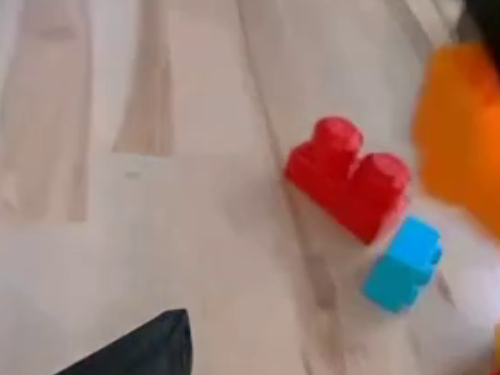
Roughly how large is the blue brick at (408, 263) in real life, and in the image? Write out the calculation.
Real size ≈ 4.6 cm
Edges: (379, 307), (433, 227)
Size in the image = √((433 - 379)² + (307 - 227)²) = 97 px
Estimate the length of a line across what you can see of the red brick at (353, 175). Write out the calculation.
Real size ≈ 4.0 cm
Edges: (324, 210), (373, 153)
Size in the image = √((373 - 324)² + (210 - 153)²) = 75 px
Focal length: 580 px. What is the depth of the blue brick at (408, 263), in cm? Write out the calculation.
Depth = focal length · real size / size in the image = 580 · 4.6 / 97 = 27.5 cm
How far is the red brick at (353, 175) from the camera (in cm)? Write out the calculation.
Depth = focal length · real size / size in the image = 580 · 4.0 / 75 = 30.9 cm
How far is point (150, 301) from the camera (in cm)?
24.5
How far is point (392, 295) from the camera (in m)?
0.275
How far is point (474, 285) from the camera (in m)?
0.312
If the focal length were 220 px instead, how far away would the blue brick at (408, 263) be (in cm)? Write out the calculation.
Depth = focal length · real size / size in the image = 220 · 4.6 / 97 = 10.4 cm
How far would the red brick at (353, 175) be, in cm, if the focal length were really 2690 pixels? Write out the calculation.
Depth = focal length · real size / size in the image = 2690 · 4.0 / 75 = 143.5 cm
